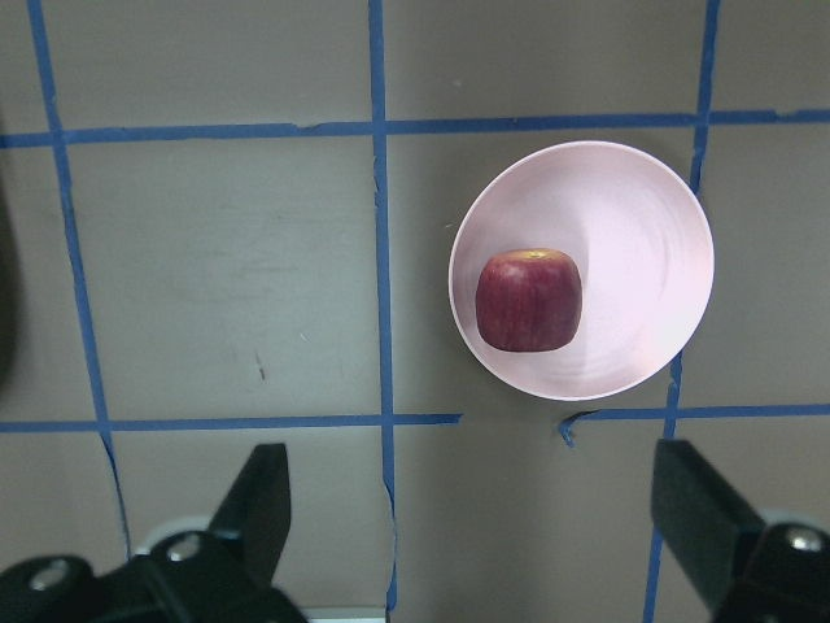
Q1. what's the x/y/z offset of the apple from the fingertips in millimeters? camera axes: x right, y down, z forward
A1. (57, -50, 245)

